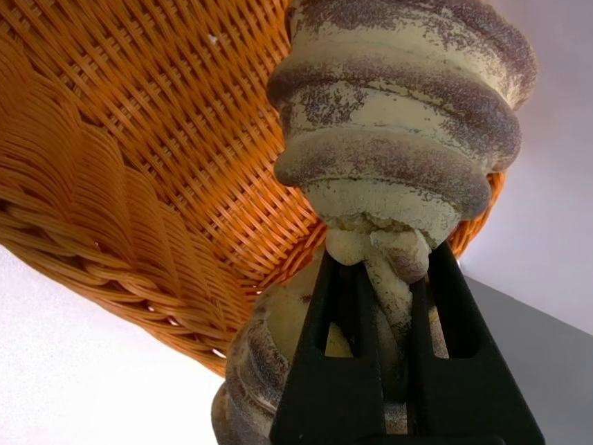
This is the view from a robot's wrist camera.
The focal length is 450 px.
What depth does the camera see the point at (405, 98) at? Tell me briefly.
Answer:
It's roughly 8.3 centimeters from the lens.
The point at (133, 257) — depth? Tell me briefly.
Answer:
The point at (133, 257) sits about 14.4 centimeters away.
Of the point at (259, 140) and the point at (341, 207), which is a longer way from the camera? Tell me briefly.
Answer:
The point at (259, 140) is further.
